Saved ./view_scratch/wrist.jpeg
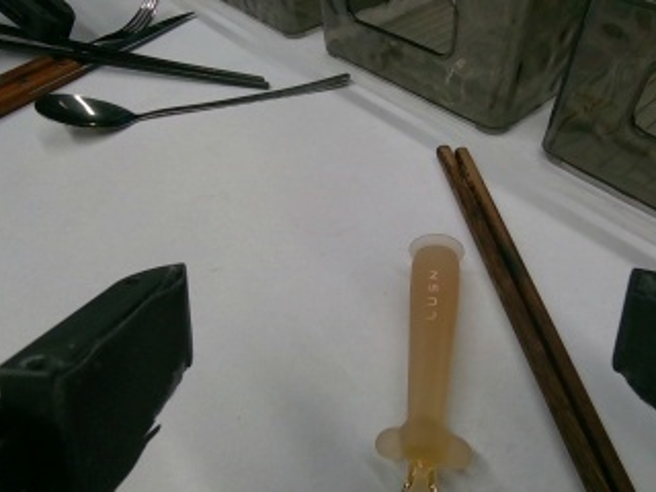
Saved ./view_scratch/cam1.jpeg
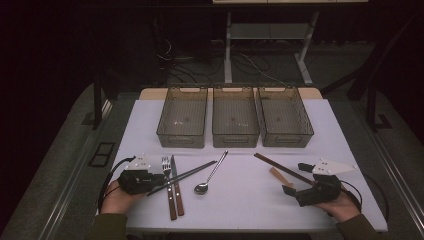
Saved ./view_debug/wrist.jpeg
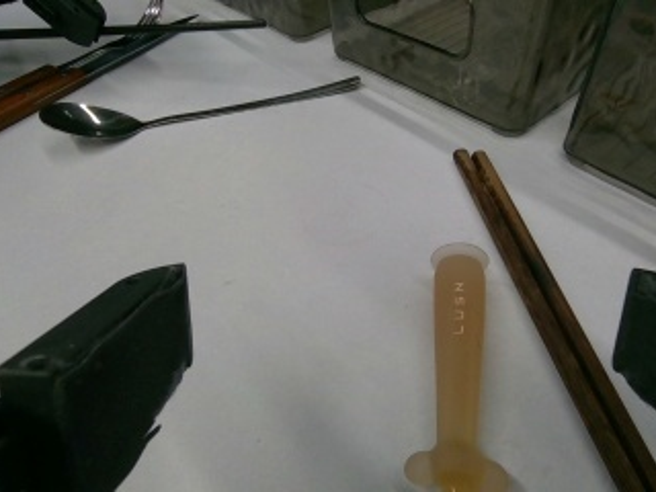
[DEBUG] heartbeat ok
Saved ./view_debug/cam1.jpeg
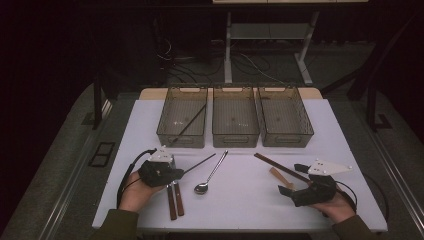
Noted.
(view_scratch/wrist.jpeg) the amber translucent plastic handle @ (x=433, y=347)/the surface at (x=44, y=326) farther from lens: the surface at (x=44, y=326)
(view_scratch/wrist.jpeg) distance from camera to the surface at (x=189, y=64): 31.0 cm
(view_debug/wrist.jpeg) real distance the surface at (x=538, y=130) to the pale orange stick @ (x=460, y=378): 15.0 cm
